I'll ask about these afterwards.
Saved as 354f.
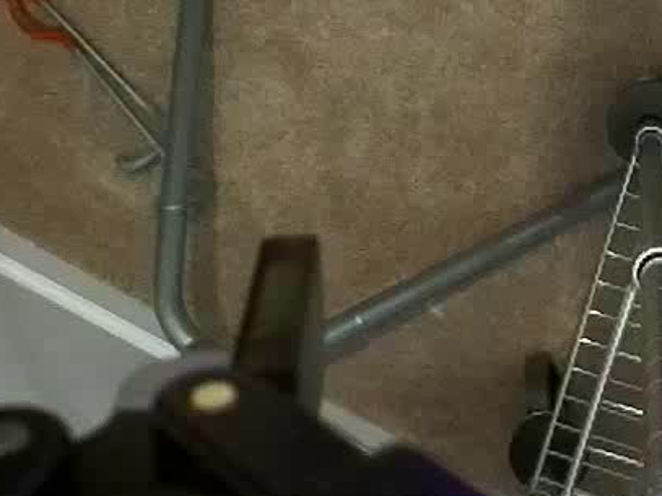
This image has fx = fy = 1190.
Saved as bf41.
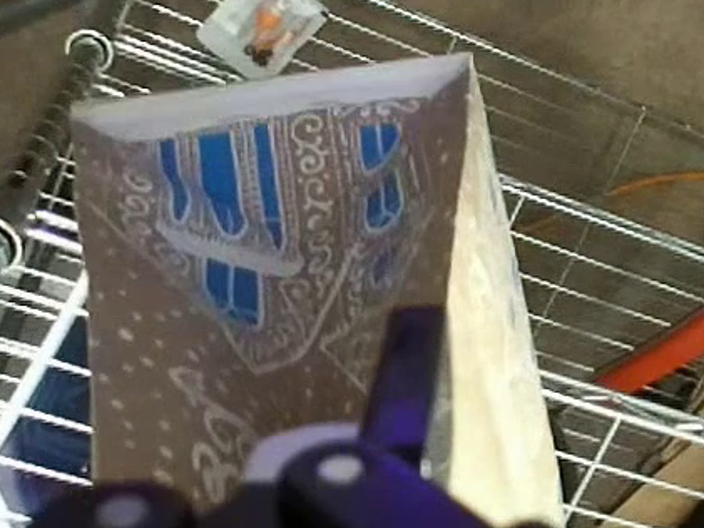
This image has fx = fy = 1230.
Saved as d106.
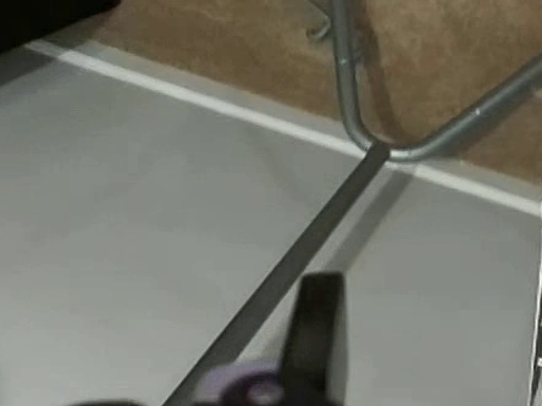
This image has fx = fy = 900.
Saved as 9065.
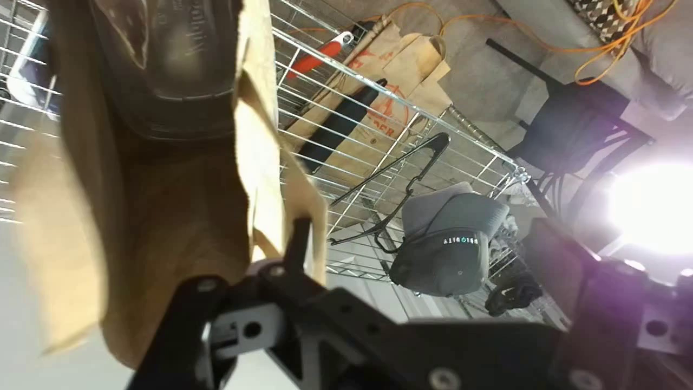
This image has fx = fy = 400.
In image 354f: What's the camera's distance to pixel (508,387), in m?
1.38

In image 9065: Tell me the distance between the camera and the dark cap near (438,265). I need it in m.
0.82

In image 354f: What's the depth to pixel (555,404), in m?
1.33

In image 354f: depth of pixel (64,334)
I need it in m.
1.37

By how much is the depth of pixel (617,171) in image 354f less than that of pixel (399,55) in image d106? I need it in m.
0.24

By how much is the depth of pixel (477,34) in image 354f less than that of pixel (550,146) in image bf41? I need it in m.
0.30

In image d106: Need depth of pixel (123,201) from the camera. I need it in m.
1.36

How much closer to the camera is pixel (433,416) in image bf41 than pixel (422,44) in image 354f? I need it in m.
1.20

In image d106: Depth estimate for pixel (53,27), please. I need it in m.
1.59

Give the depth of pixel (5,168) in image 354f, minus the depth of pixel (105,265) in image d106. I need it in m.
0.28

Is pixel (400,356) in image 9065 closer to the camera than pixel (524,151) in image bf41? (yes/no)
Yes

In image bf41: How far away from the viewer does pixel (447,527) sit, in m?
0.10

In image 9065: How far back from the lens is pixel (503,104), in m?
2.07

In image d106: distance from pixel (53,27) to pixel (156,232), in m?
0.49

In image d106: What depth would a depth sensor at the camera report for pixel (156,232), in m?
1.29

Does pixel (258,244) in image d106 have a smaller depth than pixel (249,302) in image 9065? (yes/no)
No

